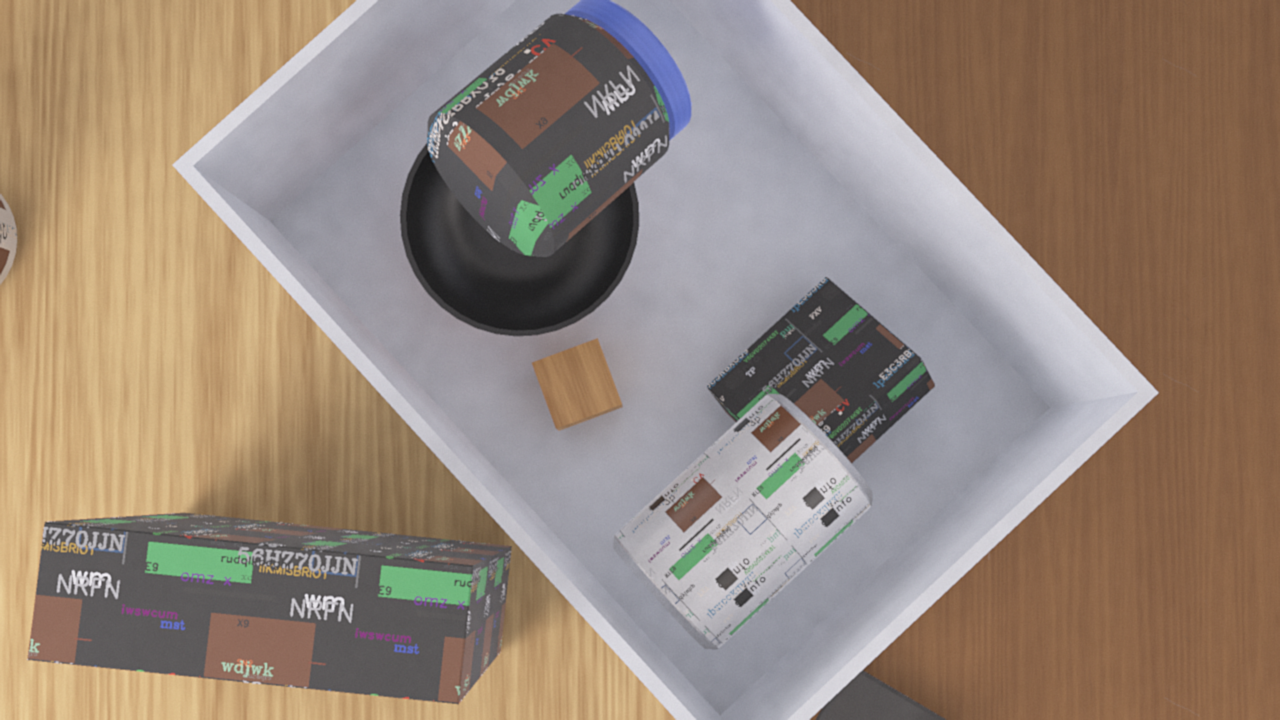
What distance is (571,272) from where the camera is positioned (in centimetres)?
88.4

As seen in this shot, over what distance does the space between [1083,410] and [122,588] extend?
46.2cm

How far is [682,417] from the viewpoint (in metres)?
0.949

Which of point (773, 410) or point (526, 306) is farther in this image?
point (526, 306)

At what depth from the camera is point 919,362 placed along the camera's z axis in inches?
34.78

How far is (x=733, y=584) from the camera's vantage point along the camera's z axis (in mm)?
805

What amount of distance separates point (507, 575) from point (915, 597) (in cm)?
24.9

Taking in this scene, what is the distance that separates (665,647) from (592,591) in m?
0.110

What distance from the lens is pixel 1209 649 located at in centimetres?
94.6

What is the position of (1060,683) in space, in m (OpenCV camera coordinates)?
(0.230, 0.177, 0.944)

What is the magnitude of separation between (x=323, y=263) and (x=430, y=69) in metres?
0.122

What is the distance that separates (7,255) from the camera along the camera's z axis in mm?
941

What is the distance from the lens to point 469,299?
874 mm

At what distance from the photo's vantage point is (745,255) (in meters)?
0.955

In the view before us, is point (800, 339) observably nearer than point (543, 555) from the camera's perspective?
No

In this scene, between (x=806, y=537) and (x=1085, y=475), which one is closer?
(x=806, y=537)

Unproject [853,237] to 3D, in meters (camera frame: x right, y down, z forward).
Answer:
(0.118, -0.068, 0.956)
